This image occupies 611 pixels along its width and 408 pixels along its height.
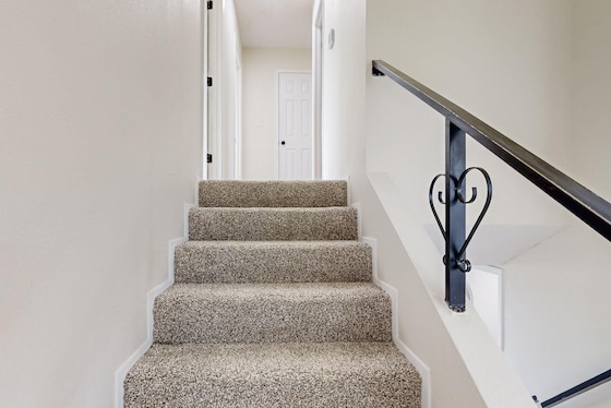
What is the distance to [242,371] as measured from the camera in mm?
1083

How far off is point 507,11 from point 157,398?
229 centimetres

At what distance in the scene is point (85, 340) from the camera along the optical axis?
2.77 ft

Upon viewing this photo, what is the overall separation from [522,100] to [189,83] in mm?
1816

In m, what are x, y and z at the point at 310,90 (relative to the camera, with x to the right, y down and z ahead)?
(0.07, -1.92, 5.79)

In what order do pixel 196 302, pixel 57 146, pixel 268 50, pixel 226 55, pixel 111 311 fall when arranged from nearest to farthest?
pixel 57 146 < pixel 111 311 < pixel 196 302 < pixel 226 55 < pixel 268 50

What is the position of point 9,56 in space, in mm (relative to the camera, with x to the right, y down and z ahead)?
(-544, -271, 613)

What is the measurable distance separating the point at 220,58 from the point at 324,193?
1.97 meters

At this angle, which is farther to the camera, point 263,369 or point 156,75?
point 156,75

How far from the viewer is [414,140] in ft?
5.54

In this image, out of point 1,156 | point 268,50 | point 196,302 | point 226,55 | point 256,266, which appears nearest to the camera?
point 1,156

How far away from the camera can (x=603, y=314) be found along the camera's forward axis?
5.68ft

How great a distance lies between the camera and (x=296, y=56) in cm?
579

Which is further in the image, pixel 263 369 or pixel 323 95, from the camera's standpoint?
pixel 323 95

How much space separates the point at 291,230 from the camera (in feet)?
6.14

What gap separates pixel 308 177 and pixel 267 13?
96.7 inches

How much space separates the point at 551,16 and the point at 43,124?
225cm

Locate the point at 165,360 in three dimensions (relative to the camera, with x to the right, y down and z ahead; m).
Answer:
(-0.48, 0.54, 1.13)

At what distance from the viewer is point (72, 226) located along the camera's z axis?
793 millimetres

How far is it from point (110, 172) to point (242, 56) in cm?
528

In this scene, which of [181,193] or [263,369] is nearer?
[263,369]

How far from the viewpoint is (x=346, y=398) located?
42.2 inches

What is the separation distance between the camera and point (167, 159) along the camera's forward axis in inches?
61.6
